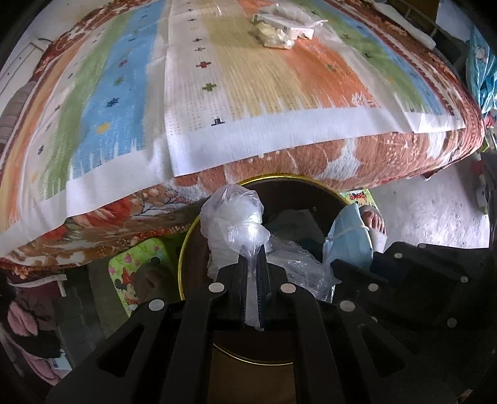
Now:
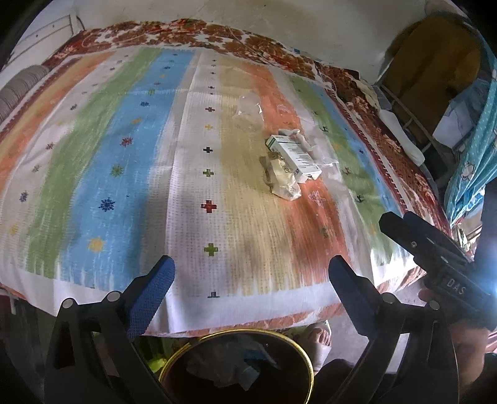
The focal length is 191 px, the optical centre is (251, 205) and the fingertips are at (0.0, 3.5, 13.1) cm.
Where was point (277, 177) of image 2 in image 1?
[265, 33]
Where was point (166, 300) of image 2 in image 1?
[168, 141]
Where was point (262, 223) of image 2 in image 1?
[260, 63]
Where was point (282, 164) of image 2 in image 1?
[268, 26]
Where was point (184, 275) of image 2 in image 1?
[185, 113]
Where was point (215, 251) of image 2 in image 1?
[214, 87]
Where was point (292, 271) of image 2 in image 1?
[303, 93]
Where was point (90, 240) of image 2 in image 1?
[98, 128]
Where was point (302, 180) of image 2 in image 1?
[293, 34]
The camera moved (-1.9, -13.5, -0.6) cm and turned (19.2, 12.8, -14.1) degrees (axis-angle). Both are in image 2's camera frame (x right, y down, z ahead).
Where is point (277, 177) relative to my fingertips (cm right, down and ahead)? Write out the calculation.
Match in image 1: (265, 33)
Lens distortion: too large to triangulate
Depth by eye ≈ 29.3 cm
Right of the camera ≈ 4.1 cm
Down from the camera ≈ -4.5 cm
Offset = (right, down, depth) − fingertips = (4.1, -4.5, 29.3) − (0.0, 3.5, 13.1) = (4.1, -8.0, 16.2) cm
Between the fingers? no
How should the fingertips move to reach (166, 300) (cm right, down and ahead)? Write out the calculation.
Match in image 1: (168, 141)
Lens distortion: too large to triangulate
Depth by eye ≈ 17.4 cm
Right of the camera ≈ -9.2 cm
Down from the camera ≈ 10.3 cm
Offset = (right, down, depth) − fingertips = (-9.2, 10.3, 17.4) − (0.0, 3.5, 13.1) = (-9.2, 6.8, 4.3) cm
Between the fingers? no
